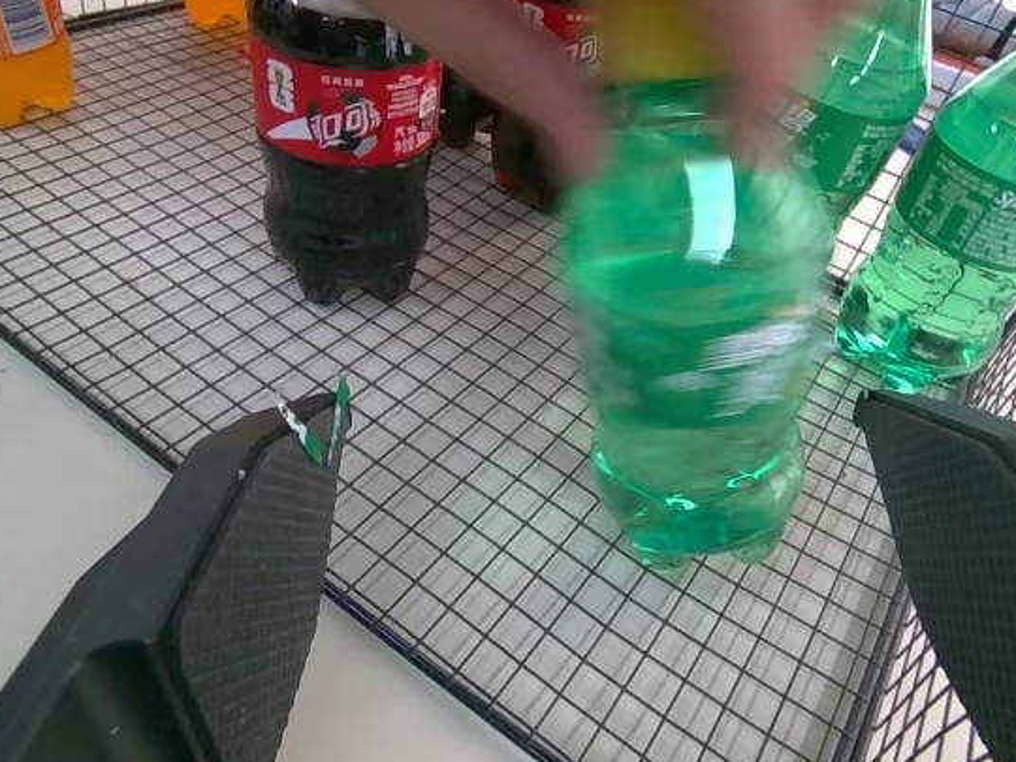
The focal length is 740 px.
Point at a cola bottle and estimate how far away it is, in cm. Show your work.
Location: (345, 85)
Edge pixels: (259, 132), (437, 121)
Span in the image = sqrt((437 - 259)**2 + (132 - 121)**2) = 178 px
Physical span ~ 5.9 cm
Distance from the camera = focal length * physical span / span in the image = 740 * 5.9 / 178 = 24.5 cm
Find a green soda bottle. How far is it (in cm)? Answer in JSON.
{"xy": [721, 341], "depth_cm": 15.3}
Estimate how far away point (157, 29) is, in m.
0.432
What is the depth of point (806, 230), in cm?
14.8
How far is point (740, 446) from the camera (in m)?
0.176
